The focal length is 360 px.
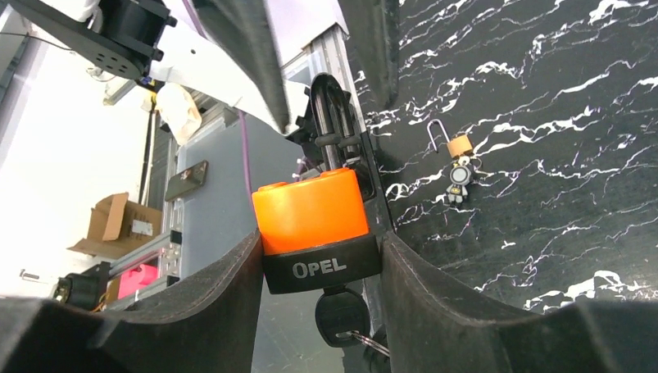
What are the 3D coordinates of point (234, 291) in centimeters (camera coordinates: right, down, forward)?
(-2.5, 2.7, 9.2)

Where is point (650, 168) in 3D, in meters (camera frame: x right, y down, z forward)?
(0.338, -0.019, 0.371)

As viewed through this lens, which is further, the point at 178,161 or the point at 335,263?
the point at 178,161

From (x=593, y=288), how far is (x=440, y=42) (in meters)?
0.42

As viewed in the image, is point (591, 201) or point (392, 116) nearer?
point (591, 201)

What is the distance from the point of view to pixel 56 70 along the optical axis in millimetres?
2352

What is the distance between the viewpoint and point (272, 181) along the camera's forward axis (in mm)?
705

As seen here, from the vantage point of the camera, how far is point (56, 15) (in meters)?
0.34

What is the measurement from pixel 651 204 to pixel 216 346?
454mm

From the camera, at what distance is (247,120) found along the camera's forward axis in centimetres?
83.2

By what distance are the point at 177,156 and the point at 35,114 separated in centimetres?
181.7

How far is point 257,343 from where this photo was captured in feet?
1.91

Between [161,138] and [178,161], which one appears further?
[161,138]

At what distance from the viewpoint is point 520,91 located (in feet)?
1.58

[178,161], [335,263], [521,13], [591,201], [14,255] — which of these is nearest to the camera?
[335,263]

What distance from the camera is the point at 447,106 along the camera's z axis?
0.54 meters

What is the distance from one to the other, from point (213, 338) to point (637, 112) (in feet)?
1.66

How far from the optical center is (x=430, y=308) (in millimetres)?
72

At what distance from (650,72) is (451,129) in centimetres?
22.4

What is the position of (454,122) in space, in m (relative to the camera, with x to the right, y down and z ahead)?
(0.184, -0.094, 0.522)

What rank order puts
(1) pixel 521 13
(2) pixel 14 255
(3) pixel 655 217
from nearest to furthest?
(3) pixel 655 217 → (1) pixel 521 13 → (2) pixel 14 255

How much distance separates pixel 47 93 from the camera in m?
2.24

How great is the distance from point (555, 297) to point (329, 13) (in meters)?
0.65
